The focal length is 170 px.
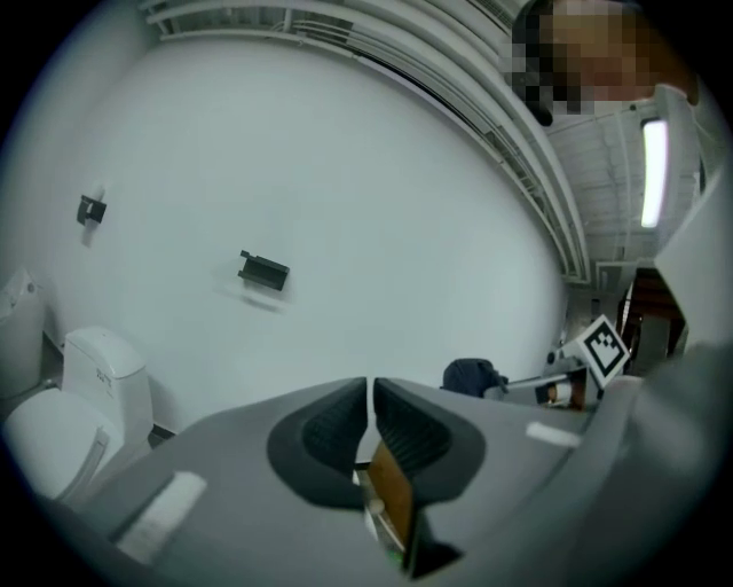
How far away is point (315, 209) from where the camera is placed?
671mm

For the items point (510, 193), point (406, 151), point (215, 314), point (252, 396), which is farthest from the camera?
point (510, 193)

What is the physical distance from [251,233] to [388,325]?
2.399 ft

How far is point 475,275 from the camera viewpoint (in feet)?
3.410

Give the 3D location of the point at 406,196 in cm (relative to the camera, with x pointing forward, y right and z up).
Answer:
(81.6, 18.3, 50.1)

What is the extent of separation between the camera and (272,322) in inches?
25.34

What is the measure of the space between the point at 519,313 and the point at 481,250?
2.805ft

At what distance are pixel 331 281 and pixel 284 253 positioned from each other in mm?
224

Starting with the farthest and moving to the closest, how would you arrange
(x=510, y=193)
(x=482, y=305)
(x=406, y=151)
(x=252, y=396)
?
(x=510, y=193) > (x=482, y=305) > (x=406, y=151) > (x=252, y=396)

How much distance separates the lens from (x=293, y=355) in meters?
0.682

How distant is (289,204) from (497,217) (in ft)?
4.758

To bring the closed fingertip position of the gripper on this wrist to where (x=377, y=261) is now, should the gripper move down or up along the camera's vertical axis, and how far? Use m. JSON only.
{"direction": "up", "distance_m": 0.198}

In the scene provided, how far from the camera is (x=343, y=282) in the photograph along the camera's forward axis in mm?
737

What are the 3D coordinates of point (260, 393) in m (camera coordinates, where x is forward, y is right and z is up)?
(0.631, -0.493, -0.452)

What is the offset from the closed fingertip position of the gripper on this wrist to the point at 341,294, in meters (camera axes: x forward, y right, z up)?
(0.630, -0.133, 0.049)

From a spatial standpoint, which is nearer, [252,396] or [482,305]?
[252,396]

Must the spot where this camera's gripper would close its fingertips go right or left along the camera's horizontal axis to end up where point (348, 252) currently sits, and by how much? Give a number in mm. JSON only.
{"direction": "left", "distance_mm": 104}

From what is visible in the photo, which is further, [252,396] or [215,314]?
[252,396]

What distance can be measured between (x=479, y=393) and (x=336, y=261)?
0.666m

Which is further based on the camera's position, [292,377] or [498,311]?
[498,311]

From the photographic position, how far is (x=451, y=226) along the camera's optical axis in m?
0.939

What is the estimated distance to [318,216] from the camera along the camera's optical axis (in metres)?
0.679

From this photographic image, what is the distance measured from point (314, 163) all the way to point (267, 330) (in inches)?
29.78

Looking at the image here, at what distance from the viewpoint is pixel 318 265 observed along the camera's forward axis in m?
0.697

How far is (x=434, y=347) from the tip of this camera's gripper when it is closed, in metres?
0.953

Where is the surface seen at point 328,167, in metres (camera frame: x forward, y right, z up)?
(0.669, -0.193, 0.567)

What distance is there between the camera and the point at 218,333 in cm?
56.2
